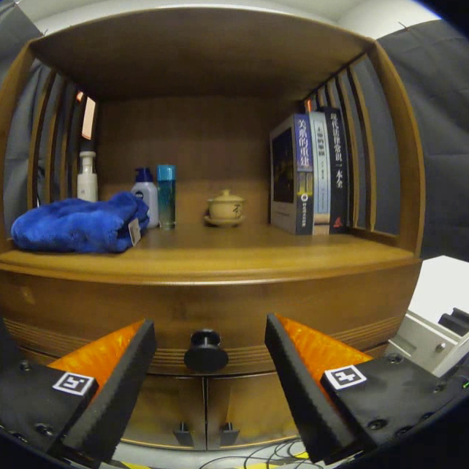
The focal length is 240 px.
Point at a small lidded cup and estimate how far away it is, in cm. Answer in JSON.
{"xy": [226, 209], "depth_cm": 48.7}
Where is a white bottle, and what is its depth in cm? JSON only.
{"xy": [88, 177], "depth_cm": 45.6}
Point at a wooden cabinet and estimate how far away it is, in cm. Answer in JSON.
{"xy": [201, 296], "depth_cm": 21.8}
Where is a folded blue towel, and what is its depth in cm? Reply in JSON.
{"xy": [77, 226], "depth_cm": 25.3}
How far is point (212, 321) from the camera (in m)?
0.222
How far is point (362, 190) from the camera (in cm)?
35.7
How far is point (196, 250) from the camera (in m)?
0.308
